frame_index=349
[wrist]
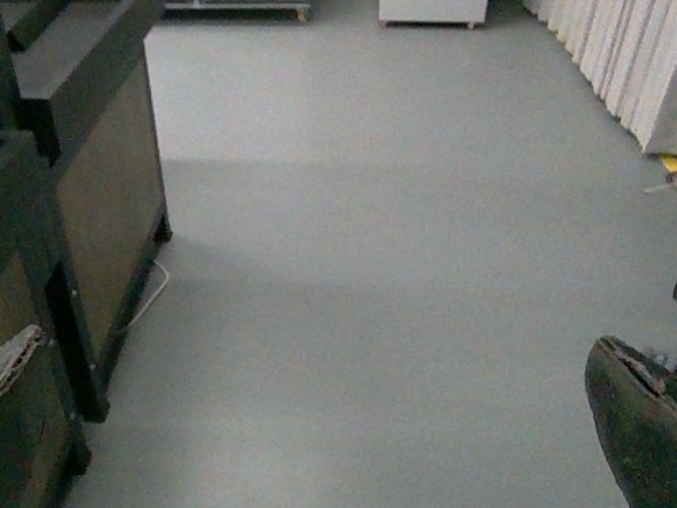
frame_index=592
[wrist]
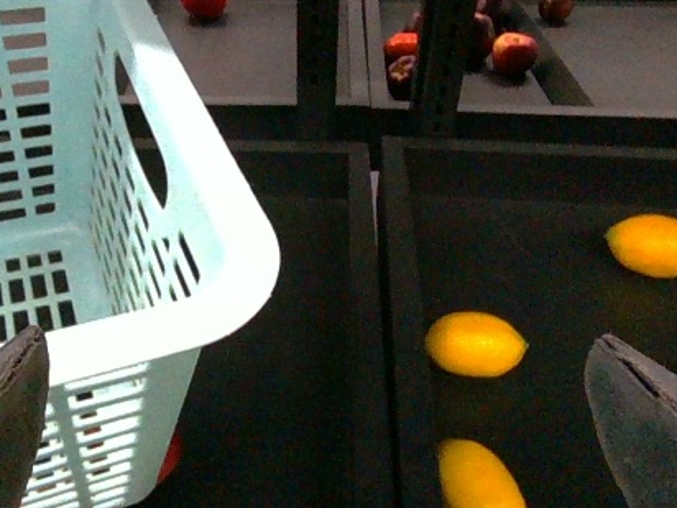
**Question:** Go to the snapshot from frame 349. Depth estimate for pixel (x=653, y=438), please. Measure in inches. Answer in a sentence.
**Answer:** Its depth is about 3.6 inches.

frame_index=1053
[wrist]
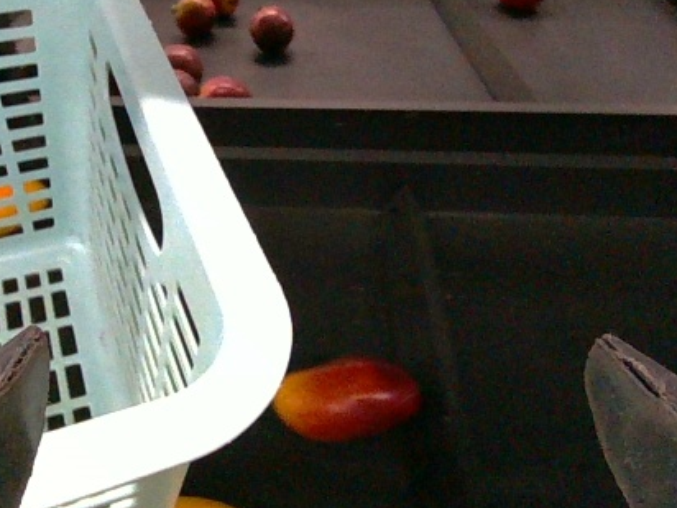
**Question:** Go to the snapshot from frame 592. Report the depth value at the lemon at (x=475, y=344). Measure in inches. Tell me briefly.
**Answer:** About 23.7 inches from the camera.

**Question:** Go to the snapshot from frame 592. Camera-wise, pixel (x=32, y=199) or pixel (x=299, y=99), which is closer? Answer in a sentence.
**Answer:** The closer one is pixel (x=32, y=199).

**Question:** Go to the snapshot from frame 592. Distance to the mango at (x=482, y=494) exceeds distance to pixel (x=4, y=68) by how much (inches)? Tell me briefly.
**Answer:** About 5.2 inches.

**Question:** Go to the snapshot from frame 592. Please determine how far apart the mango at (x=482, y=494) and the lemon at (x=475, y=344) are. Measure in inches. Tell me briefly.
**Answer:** About 5.8 inches, straight-line.

